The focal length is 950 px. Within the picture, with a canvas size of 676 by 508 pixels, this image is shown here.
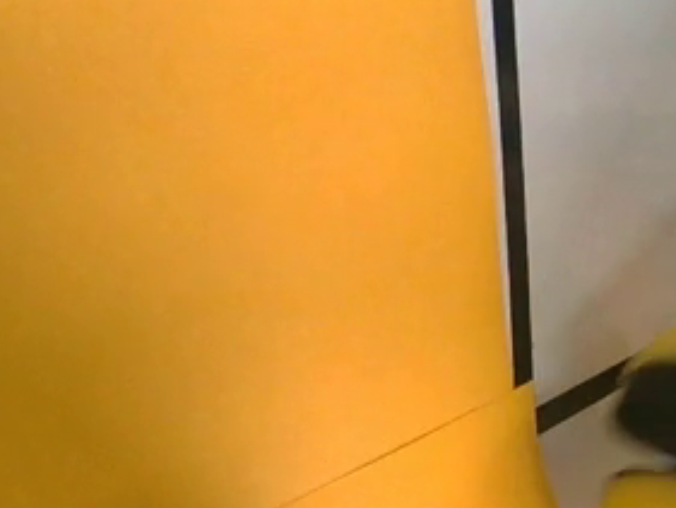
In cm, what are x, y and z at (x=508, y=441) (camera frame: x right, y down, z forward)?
(2.1, 2.3, 11.8)

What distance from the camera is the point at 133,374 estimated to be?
0.264 feet

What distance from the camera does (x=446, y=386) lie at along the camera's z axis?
0.109m

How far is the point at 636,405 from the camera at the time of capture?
0.409 feet

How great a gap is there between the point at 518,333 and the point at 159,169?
5.6 cm

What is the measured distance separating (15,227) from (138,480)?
0.025 meters

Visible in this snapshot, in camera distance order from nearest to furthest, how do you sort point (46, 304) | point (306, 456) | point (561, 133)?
point (46, 304) → point (306, 456) → point (561, 133)

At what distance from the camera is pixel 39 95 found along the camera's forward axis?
7.4 cm

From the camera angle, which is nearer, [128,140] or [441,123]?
[128,140]

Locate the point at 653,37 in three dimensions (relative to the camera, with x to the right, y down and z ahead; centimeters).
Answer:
(4.2, -2.8, 13.5)

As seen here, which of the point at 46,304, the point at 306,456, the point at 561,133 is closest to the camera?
the point at 46,304

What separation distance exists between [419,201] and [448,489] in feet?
0.111

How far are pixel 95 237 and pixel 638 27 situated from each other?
8.5 cm

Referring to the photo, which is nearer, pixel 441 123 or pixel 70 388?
pixel 70 388

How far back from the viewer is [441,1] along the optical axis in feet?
0.342

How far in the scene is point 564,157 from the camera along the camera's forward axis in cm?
12.3

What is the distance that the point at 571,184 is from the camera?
0.409 feet

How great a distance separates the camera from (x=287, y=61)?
0.090 m

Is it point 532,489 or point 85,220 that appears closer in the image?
point 85,220

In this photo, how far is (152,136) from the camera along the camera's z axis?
8.1 centimetres

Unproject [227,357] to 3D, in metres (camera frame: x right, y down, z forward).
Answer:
(-0.010, 0.010, 0.087)
